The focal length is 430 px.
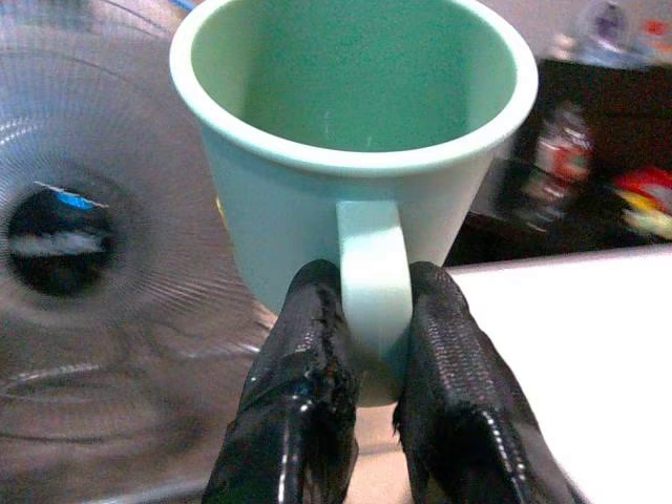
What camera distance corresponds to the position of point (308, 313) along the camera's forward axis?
2.71 inches

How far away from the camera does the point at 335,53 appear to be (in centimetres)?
13.4

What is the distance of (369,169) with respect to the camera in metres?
0.074

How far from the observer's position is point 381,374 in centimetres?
7.8

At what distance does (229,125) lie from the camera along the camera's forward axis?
79 millimetres

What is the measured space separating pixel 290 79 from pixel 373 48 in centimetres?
2.8

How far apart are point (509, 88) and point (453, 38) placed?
0.032 meters

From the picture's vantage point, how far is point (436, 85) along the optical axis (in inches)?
5.15

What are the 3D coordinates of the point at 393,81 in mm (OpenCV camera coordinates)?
(19, -54, 140)

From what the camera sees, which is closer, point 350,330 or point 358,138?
point 350,330

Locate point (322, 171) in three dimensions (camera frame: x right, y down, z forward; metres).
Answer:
(-0.002, -0.013, 0.075)

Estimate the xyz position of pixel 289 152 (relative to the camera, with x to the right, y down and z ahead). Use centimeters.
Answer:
(-0.8, -1.7, 7.5)

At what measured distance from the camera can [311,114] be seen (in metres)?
0.154

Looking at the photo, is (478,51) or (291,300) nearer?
(291,300)

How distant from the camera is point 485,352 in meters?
0.063

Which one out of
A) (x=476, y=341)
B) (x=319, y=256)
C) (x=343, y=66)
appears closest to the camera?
(x=476, y=341)

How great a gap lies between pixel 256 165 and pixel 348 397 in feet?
0.151

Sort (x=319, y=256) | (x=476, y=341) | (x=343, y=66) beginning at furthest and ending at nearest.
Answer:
(x=343, y=66) > (x=319, y=256) > (x=476, y=341)

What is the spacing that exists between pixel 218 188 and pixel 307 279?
4.5 cm

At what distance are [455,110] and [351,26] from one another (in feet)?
0.131

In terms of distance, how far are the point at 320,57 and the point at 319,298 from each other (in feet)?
0.304

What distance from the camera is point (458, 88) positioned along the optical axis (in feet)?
0.404
